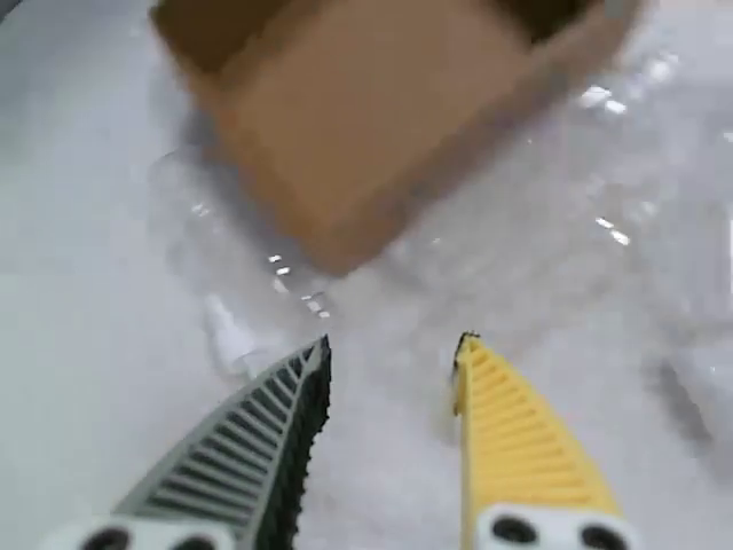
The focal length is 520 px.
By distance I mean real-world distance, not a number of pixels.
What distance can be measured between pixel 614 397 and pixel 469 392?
0.410 ft

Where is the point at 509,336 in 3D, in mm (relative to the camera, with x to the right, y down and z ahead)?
(61, 25, 225)

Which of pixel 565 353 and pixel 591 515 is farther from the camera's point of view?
pixel 565 353

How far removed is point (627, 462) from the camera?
7.88 inches

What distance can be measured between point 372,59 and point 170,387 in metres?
0.210

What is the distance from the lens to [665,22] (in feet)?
0.767

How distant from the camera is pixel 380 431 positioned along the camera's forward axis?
9.35 inches

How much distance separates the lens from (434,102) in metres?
0.267

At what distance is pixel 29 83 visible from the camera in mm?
385

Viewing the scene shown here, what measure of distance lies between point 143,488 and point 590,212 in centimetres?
20.4

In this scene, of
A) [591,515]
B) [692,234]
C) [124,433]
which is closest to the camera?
[591,515]

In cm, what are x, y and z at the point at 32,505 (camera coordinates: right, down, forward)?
(-19.3, 13.1, 29.7)

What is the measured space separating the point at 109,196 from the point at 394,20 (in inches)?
8.02

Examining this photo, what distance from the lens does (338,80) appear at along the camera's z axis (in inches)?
11.34

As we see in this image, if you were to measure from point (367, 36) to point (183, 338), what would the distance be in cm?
19.5

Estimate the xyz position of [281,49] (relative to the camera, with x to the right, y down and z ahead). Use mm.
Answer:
(-51, -134, 305)

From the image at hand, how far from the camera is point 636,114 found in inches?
9.04

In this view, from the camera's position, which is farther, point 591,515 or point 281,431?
point 281,431

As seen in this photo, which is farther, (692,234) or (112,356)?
(112,356)

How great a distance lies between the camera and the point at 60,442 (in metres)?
0.298

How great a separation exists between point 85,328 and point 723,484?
325 mm

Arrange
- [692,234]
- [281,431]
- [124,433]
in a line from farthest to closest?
[124,433] > [692,234] > [281,431]

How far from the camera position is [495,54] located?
0.863ft
